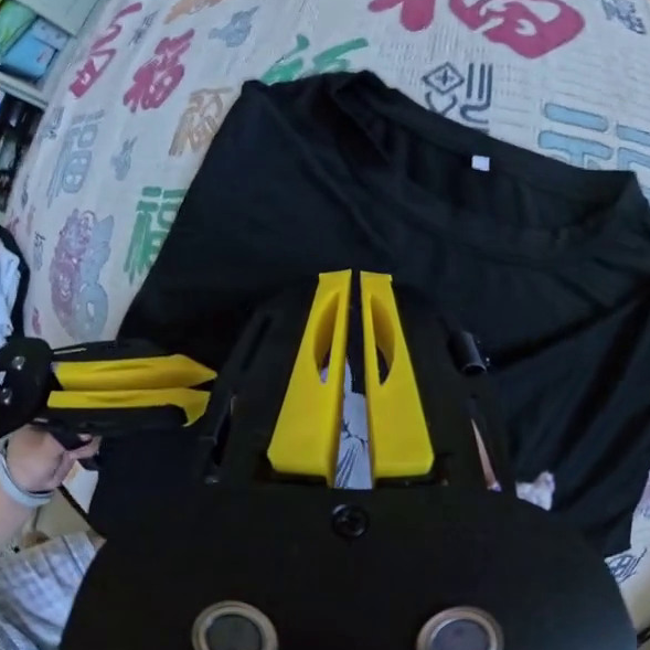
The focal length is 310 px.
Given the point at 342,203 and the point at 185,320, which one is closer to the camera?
the point at 342,203

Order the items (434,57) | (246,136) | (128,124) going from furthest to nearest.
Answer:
(128,124) → (246,136) → (434,57)

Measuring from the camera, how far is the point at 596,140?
127 mm

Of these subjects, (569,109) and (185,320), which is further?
(185,320)

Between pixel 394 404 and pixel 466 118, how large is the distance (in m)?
0.189

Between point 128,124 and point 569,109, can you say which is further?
point 128,124

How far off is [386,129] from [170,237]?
0.193m

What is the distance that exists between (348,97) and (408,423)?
21.1 centimetres

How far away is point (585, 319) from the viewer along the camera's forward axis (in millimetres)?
144

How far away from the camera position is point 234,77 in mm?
211

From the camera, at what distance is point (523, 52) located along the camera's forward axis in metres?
0.133

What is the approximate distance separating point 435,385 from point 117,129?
415 mm

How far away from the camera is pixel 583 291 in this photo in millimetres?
143

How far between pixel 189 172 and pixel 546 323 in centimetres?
29.3

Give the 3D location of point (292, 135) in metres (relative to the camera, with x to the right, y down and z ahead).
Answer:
(-0.025, -0.134, 0.192)

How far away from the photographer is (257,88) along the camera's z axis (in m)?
0.199

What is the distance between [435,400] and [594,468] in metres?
0.186

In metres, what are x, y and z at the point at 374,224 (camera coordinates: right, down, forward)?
(0.030, -0.061, 0.180)

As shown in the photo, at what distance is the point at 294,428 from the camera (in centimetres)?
6.9

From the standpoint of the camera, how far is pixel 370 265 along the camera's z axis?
7.22 inches

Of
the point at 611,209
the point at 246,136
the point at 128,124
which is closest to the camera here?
the point at 611,209

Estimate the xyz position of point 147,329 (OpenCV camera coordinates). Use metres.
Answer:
(-0.158, 0.008, 0.250)

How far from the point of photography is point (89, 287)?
288mm
